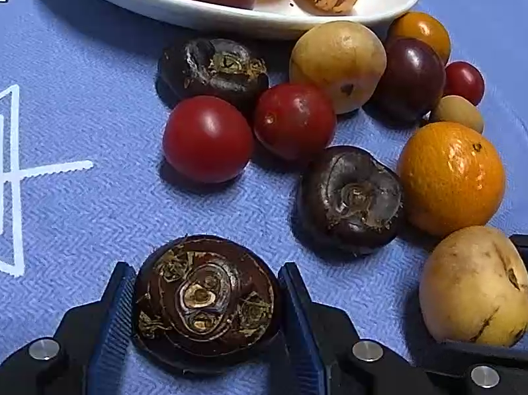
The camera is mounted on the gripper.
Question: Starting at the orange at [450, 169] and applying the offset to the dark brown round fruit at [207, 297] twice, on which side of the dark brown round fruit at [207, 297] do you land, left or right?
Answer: left

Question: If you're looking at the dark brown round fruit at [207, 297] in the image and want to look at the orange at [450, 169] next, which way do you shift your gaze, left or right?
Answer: right

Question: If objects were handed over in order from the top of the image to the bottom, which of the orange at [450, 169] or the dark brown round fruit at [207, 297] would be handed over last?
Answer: the dark brown round fruit

